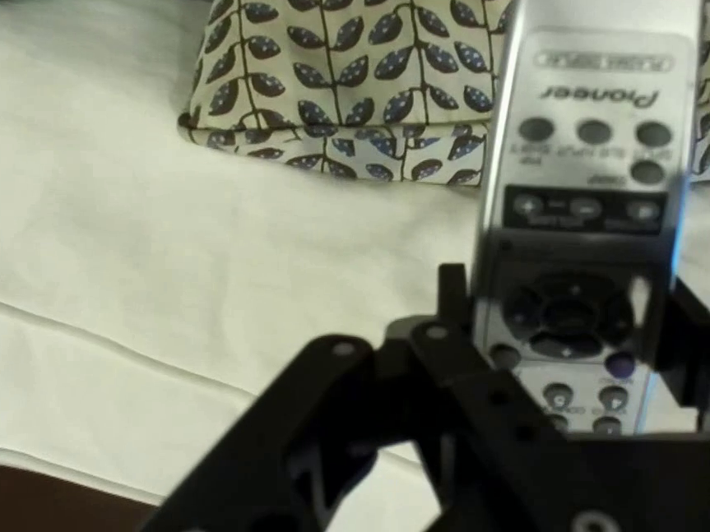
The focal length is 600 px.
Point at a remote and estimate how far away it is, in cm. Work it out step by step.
Location: (594, 113)
Edge pixels: (487, 167), (685, 193)
Span in pixels = √((685 - 487)² + (193 - 167)²) = 200 px
Actual span ≈ 4.4 cm
Distance from the camera = focal length × actual span / span in pixels = 600 × 4.4 / 200 = 13.2 cm
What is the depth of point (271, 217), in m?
0.32
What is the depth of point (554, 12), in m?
0.13
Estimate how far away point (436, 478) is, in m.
0.11
